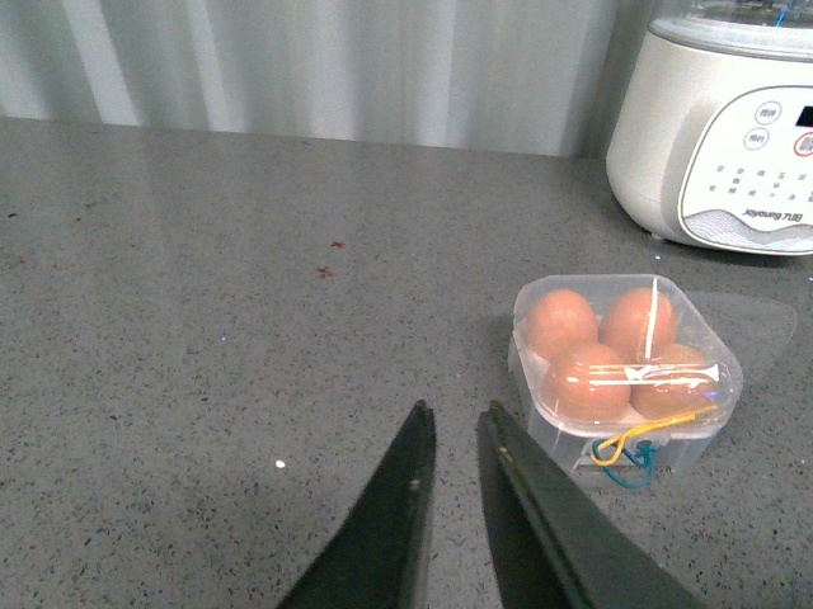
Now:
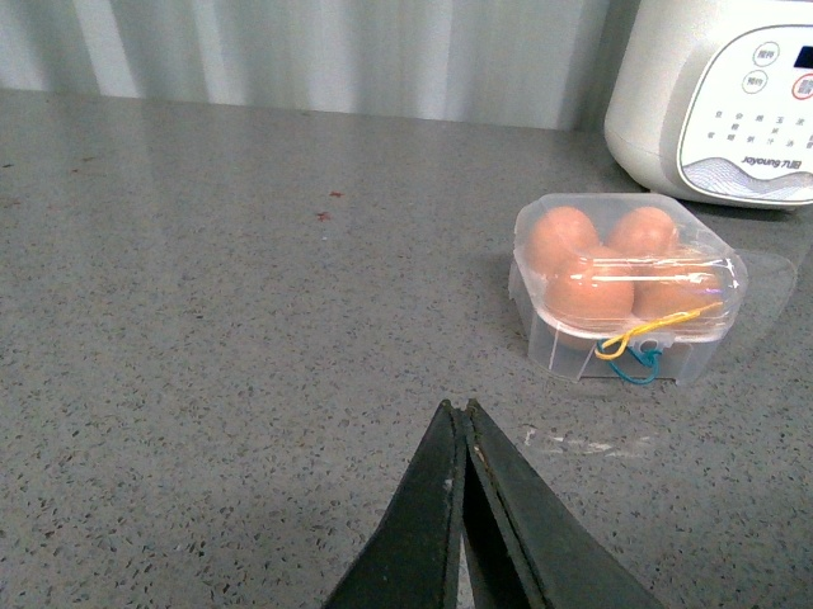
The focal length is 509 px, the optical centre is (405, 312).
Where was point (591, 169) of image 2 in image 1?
[592, 206]
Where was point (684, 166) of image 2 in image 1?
[685, 217]
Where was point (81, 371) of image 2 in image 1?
[91, 467]
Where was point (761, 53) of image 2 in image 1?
[763, 112]
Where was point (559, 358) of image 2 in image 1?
[556, 446]
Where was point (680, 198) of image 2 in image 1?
[681, 244]
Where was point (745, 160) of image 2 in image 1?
[746, 212]
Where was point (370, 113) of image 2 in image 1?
[371, 140]
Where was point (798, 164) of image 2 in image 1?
[799, 217]
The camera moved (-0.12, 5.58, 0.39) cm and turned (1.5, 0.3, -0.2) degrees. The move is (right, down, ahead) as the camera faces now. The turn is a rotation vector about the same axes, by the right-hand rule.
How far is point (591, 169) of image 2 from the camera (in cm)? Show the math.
Match in image 1: (592, 206)
Lens distortion: small
Corrected for the turn = (592, 206) rotated by (-1.5, -0.3, 0.2) degrees = (588, 221)
Disparity in y = 221 - 169 = 52 px
Pixels from centre = 221 - 312 = -91 px
Depth = (focal length * move down - pixels from centre * move ahead) / disparity = (509 * 5.58 - (-91) * 0.39) / 52 = (2840.22 - (-35.49)) / 52 = 2875.71 / 52 = 55.3 cm
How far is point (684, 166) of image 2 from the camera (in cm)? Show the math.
Match in image 1: (685, 217)
Lens distortion: small
Corrected for the turn = (685, 217) rotated by (-1.5, -0.3, 0.2) degrees = (681, 232)
Disparity in y = 232 - 166 = 66 px
Pixels from centre = 232 - 312 = -80 px
Depth = (focal length * move down - pixels from centre * move ahead) / disparity = (509 * 5.58 - (-80) * 0.39) / 66 = (2840.22 - (-31.2)) / 66 = 2871.42 / 66 = 43.5 cm
